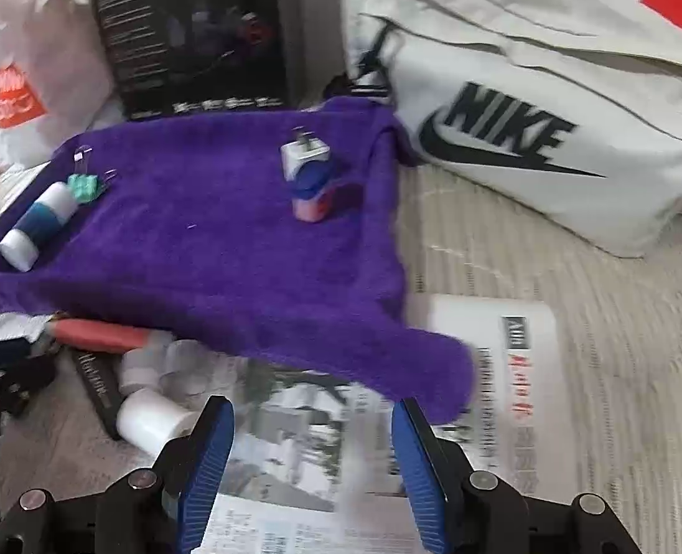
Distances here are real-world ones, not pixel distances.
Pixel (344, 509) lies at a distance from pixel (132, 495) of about 10.7 centimetres.
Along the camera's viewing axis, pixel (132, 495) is 6.2 centimetres out.
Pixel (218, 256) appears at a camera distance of 23.7 centimetres.
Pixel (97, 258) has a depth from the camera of 24.1 centimetres.
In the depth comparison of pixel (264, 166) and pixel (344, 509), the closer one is pixel (344, 509).
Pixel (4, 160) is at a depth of 35.2 centimetres.
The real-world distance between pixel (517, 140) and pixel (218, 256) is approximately 21.7 centimetres.
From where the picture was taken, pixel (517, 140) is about 23.3 centimetres away.
